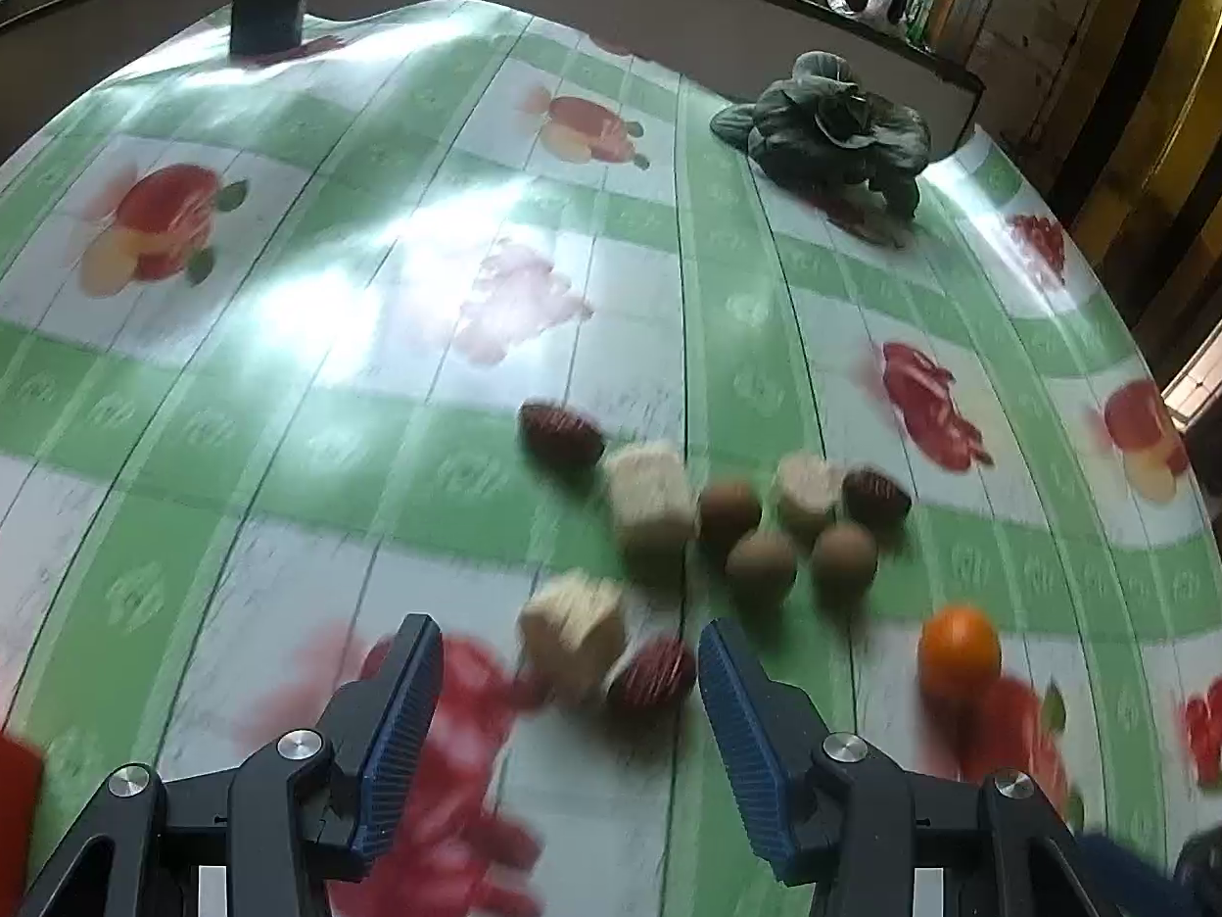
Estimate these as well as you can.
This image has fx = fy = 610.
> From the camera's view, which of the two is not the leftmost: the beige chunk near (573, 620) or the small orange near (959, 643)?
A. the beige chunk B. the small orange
B. the small orange
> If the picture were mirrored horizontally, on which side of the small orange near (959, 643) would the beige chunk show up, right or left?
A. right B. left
A. right
